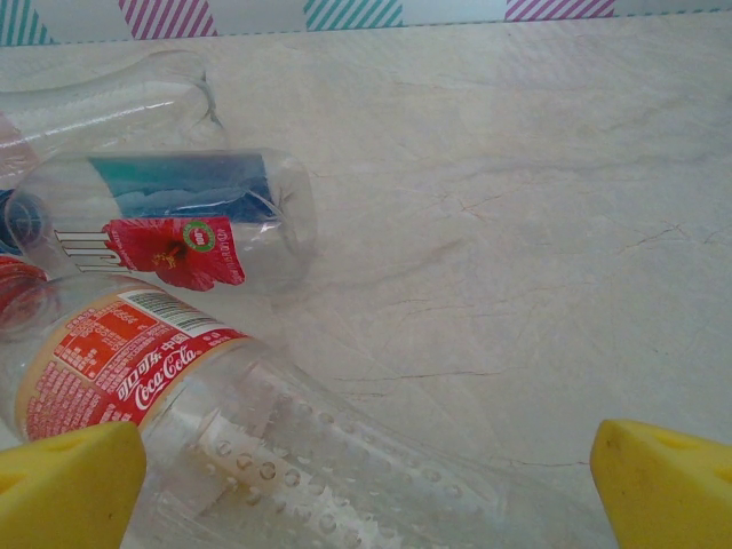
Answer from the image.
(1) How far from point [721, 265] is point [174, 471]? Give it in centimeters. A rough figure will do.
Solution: approx. 23 centimeters
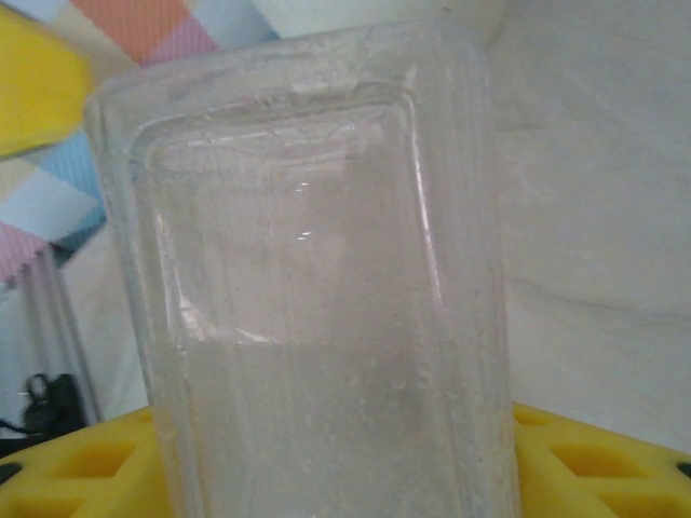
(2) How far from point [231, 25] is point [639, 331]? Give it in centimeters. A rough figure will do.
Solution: approx. 54 centimeters
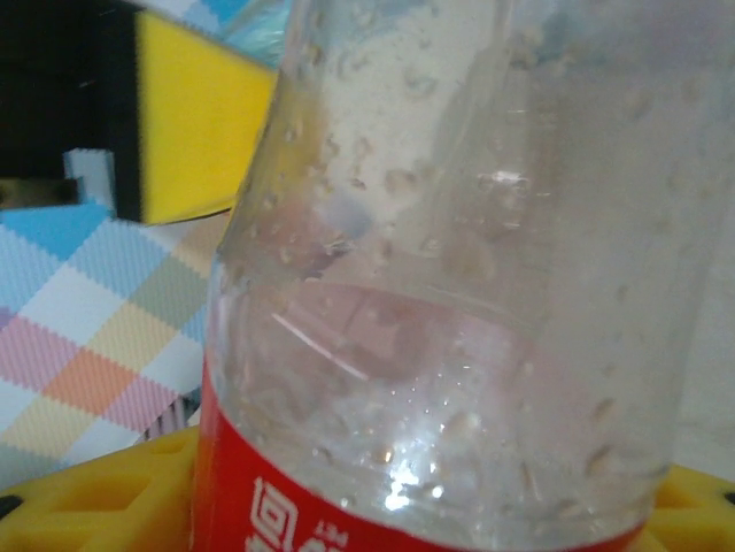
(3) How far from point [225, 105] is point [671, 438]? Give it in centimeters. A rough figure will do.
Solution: approx. 33 centimeters
